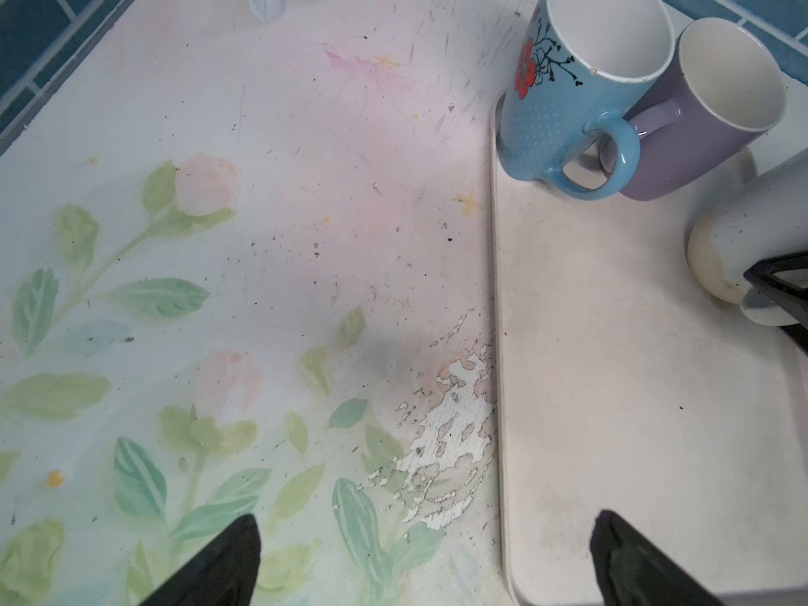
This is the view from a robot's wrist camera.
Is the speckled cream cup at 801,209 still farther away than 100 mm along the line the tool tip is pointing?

yes

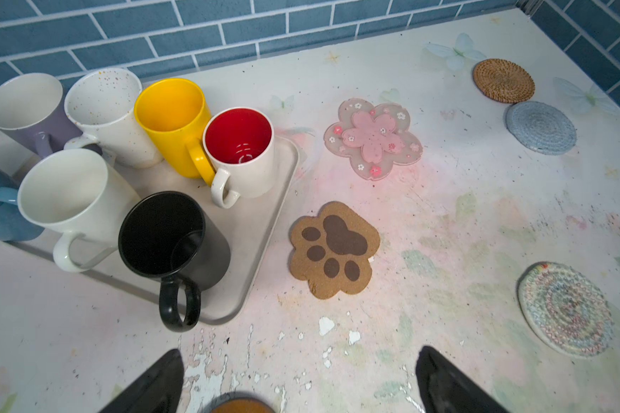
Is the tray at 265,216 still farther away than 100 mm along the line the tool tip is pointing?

yes

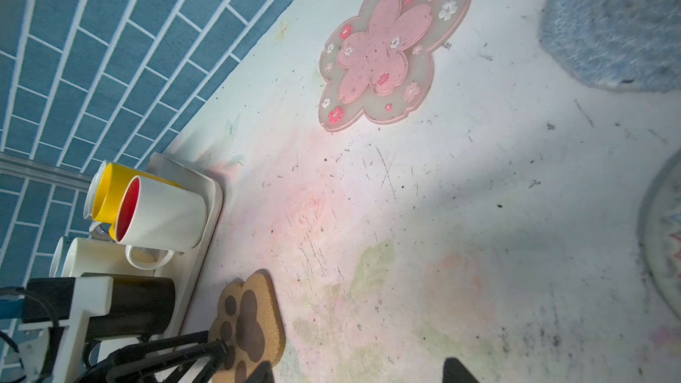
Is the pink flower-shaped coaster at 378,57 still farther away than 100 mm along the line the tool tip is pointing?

yes

